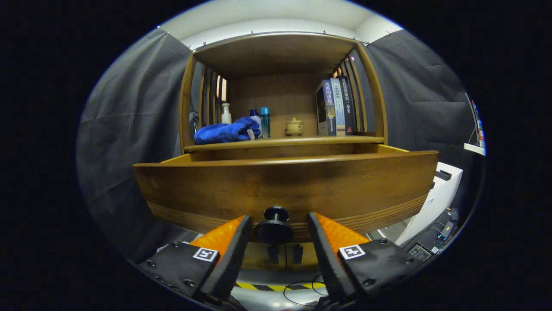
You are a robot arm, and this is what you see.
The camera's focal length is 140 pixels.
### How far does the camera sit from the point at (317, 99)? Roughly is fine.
The depth is 57 centimeters.

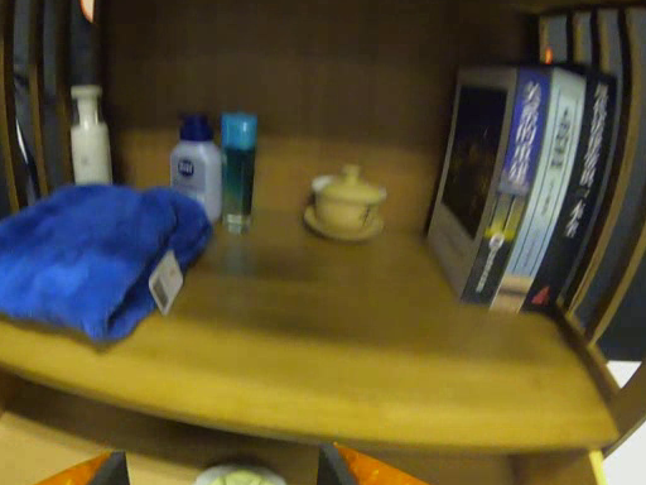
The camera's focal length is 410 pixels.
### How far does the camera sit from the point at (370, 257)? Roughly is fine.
The depth is 45 centimeters.

